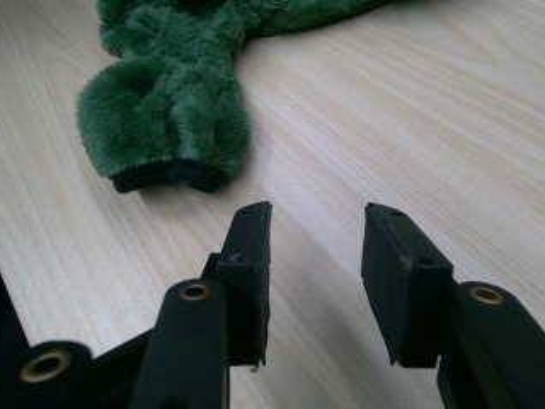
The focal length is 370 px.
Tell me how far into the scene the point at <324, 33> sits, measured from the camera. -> 8.2 inches
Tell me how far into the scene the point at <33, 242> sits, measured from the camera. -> 6.3 inches
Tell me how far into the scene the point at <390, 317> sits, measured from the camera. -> 3.1 inches
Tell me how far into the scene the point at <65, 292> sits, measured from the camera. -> 5.8 inches
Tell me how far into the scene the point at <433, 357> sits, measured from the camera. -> 2.9 inches
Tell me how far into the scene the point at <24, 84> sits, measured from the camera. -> 8.6 inches
